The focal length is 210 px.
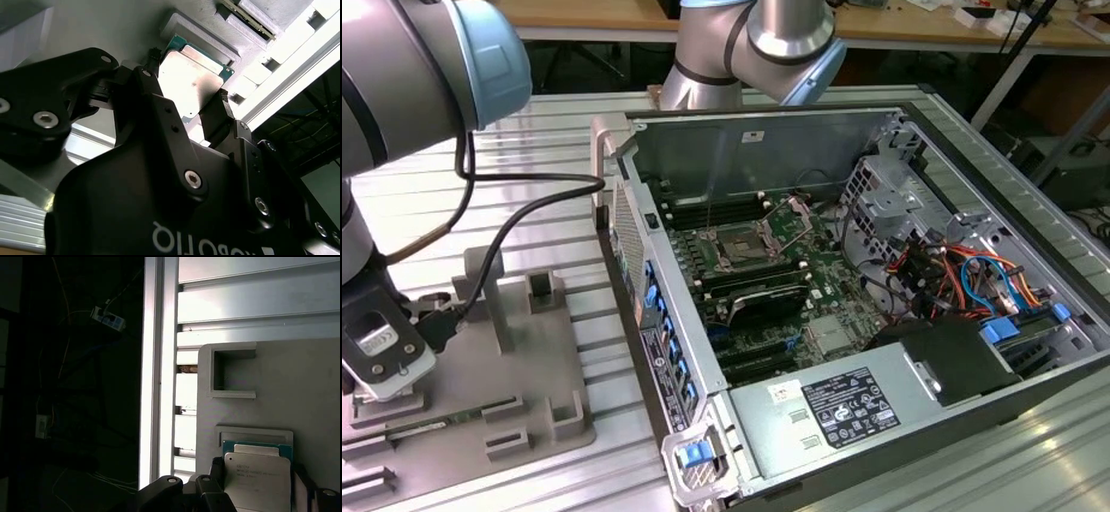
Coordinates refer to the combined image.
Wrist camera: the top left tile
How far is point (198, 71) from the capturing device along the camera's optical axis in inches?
5.70

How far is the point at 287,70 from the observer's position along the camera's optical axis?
0.17 metres

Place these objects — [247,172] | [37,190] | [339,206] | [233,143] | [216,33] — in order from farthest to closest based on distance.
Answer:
[339,206] → [216,33] → [233,143] → [247,172] → [37,190]

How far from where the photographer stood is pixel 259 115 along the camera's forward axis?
20.6cm

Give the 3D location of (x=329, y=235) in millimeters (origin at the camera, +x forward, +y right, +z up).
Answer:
(87, 67, -45)

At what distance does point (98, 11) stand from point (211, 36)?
0.08 meters

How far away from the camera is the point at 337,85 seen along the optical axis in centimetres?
113.1

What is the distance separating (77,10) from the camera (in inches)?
5.43

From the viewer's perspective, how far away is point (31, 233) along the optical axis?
1.308ft

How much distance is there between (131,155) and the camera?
7.5 cm

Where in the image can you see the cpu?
(192, 79)

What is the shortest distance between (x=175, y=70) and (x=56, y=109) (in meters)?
0.09

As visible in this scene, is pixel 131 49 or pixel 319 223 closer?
pixel 319 223

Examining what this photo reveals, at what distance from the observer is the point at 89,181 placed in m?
0.06

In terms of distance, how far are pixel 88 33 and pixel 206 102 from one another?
99mm

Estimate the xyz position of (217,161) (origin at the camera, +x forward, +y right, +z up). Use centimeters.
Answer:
(9.4, 2.2, -1.6)

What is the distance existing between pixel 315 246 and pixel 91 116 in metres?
0.19

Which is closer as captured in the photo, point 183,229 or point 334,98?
point 183,229
